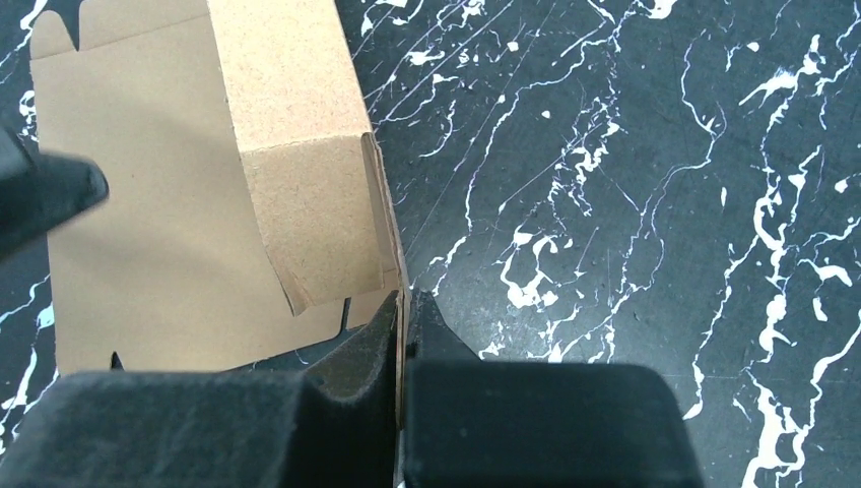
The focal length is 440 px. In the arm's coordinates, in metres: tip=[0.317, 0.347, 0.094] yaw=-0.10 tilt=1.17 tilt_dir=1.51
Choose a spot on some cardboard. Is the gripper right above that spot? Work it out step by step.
Cardboard: pixel (204, 96)
Spot straight below the gripper: (428, 327)
Error right in the image ≈ -0.134 m
Error up in the image ≈ 0.139 m
Image right, in the arm's axes = (cos(yaw), sin(yaw)) = (cos(-0.10), sin(-0.10)) = (0.995, -0.100)
Image up, in the arm's axes = (-sin(yaw), cos(yaw)) = (0.100, 0.995)
Move = error right × image right + error up × image up = -0.134 × (0.995, -0.100) + 0.139 × (0.100, 0.995) = (-0.119, 0.152) m
New position = tip + move = (0.317, 0.347) + (-0.119, 0.152) = (0.198, 0.499) m
Length of the move = √((-0.119)² + 0.152²) = 0.193 m
Lined up (within 0.02 m)? 0.193 ≥ 0.02, so no
